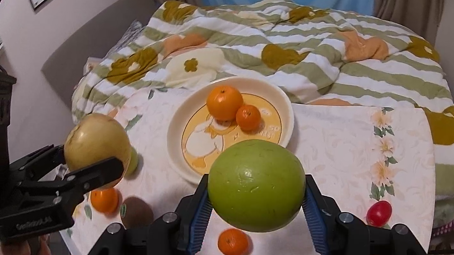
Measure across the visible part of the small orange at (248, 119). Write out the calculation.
True span ≈ 3.8 cm
Opposite edges: (235, 119), (261, 119)
Apparent span = 261 - 235 = 26 px
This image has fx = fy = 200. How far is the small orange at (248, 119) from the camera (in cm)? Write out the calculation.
Depth = focal length · true span / apparent span = 200 · 3.8 / 26 = 29.2 cm
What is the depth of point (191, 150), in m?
0.30
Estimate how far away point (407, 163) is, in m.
0.22
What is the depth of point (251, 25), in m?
0.86
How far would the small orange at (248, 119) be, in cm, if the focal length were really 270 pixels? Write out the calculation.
Depth = focal length · true span / apparent span = 270 · 3.8 / 26 = 39.5 cm
